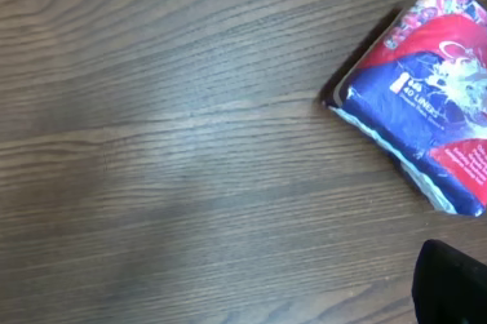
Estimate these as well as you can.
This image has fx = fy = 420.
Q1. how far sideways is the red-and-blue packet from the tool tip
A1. right: 18.4 centimetres

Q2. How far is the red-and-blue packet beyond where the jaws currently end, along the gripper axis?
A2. 20.3 centimetres

